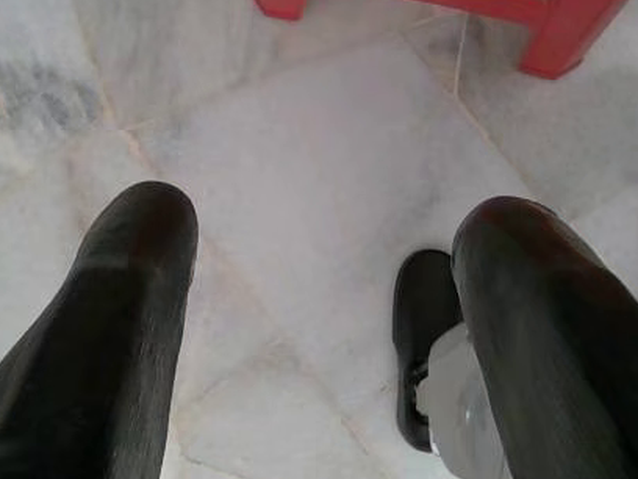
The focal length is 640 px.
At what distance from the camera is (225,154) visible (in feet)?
2.169

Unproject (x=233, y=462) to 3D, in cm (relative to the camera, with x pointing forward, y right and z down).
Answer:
(66.4, -9.0, 23.0)

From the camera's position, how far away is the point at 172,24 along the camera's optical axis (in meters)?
0.662

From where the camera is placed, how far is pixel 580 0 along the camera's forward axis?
0.492m

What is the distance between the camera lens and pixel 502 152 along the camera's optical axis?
65.6 cm

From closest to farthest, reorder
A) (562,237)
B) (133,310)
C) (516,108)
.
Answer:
(133,310) < (562,237) < (516,108)

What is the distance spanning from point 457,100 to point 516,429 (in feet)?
1.979

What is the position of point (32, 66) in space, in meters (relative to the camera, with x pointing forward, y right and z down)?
(0.669, -0.318, -0.191)

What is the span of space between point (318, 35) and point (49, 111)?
11.97 inches

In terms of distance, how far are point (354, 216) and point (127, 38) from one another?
0.312 metres

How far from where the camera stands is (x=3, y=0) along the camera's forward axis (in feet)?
2.199

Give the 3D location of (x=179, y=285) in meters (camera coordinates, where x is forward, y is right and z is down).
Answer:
(0.091, -0.021, 0.007)

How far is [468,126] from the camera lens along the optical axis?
0.655m

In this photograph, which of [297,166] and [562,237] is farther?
[297,166]

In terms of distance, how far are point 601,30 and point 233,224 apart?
389 mm

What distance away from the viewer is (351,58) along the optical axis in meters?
0.656

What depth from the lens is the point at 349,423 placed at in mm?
660

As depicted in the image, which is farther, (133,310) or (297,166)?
(297,166)

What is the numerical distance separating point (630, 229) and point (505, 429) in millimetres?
638

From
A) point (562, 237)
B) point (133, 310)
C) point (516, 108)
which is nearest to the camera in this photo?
point (133, 310)

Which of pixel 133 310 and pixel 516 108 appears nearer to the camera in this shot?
pixel 133 310

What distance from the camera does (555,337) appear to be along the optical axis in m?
0.075

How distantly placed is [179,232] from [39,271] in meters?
0.642
